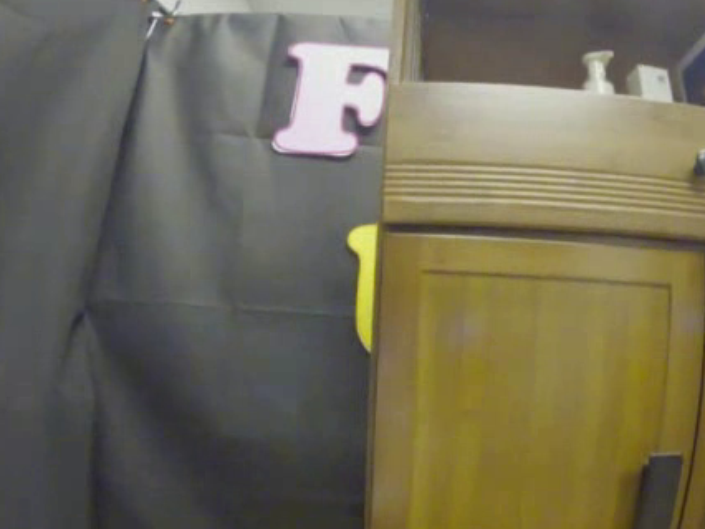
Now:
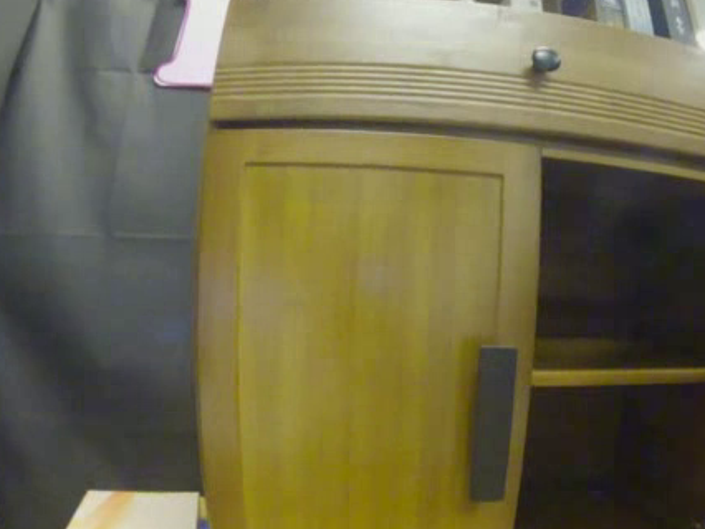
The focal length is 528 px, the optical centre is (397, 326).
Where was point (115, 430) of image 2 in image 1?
[241, 501]
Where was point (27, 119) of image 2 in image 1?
[143, 182]
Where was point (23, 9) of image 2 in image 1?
[129, 61]
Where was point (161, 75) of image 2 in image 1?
[279, 141]
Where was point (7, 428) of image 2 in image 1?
[122, 489]
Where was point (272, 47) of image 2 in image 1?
[437, 144]
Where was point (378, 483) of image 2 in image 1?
out of view
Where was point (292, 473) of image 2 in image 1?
out of view
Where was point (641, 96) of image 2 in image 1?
out of view
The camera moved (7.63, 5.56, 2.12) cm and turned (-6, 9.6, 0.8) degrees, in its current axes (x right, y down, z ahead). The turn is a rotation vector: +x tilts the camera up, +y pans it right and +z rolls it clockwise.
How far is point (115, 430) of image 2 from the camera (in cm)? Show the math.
Match in image 1: (241, 501)
Lens distortion: too large to triangulate
Estimated depth ~ 89.6 cm
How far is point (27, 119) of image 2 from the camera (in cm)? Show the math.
Match in image 1: (143, 182)
Lens distortion: too large to triangulate
Estimated depth ~ 80.7 cm
